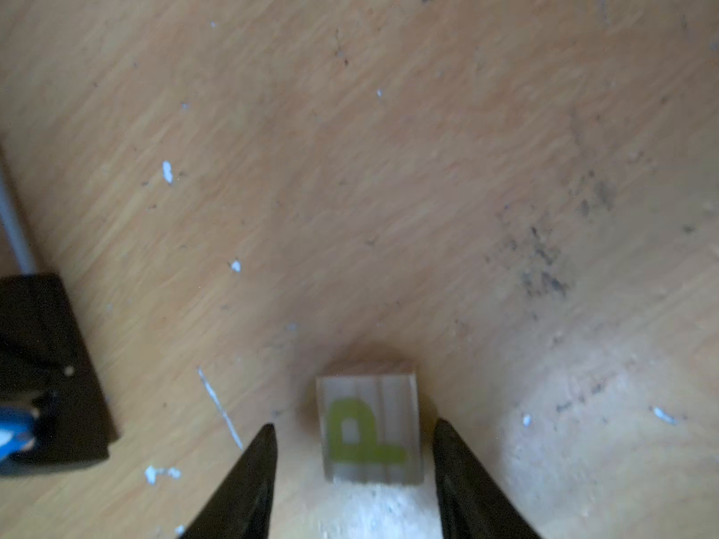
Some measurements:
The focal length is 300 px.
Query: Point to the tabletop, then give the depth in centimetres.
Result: 424,187, 9.9 centimetres
